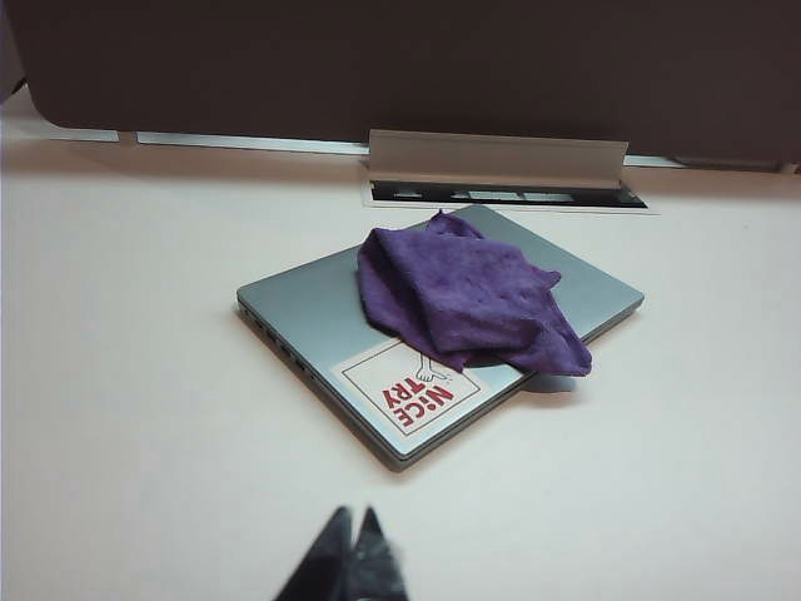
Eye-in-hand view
wondering how long the purple rag near (459, 293) is
(a) 227 millimeters (b) 477 millimeters
=> (a) 227 millimeters
What's the camera's distance to the purple rag near (459, 293)?
(a) 339 millimeters (b) 486 millimeters
=> (b) 486 millimeters
